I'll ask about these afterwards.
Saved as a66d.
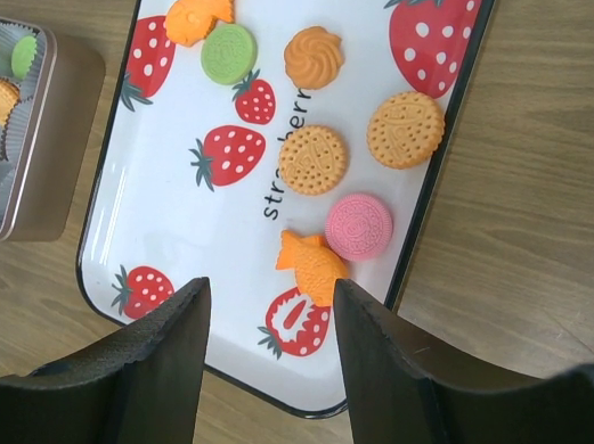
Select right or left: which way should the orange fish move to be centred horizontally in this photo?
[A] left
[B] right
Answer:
B
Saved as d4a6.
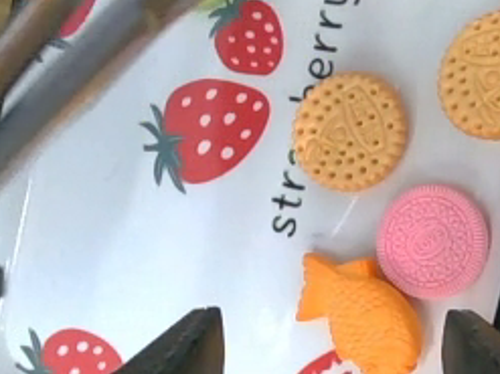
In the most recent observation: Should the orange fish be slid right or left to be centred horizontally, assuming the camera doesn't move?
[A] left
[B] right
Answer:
A
